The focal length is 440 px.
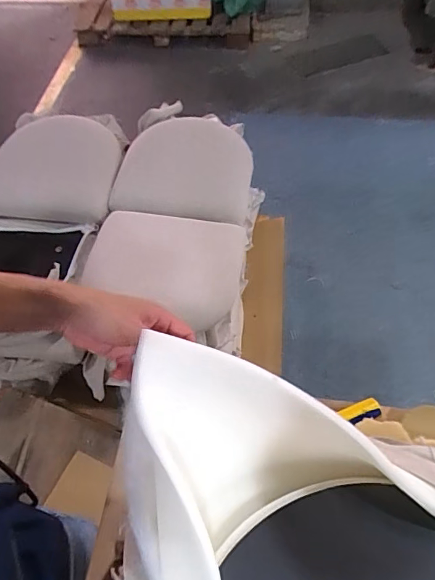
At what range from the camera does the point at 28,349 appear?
1.276 meters

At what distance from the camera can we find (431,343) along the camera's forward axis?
1.701 meters

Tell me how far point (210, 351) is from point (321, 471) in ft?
0.530

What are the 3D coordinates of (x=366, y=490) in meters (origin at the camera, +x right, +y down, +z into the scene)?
(0.138, 0.186, 0.409)

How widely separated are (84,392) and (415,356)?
1.218m

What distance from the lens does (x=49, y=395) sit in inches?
57.54

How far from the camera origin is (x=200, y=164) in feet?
4.869

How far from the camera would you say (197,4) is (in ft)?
7.799

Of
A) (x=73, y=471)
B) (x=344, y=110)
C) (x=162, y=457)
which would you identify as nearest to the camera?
(x=162, y=457)

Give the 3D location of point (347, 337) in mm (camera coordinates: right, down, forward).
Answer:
(495, 182, 1684)

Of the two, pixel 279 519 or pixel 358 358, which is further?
pixel 358 358

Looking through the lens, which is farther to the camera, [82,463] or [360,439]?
[82,463]

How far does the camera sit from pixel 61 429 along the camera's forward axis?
133.8 cm

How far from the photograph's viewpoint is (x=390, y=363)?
1.660 meters

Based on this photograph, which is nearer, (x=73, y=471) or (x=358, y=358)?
(x=73, y=471)

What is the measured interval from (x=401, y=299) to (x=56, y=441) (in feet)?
4.649

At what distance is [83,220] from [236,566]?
1.317 meters

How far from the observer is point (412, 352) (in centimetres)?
167.6

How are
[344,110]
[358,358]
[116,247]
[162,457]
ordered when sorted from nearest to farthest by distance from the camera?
[162,457] < [116,247] < [358,358] < [344,110]

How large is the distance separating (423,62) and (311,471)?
101.05 inches

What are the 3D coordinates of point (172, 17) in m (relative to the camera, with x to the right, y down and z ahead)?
(-0.261, -1.571, 2.535)

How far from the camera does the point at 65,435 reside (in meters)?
1.326

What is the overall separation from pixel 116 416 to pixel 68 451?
0.666ft
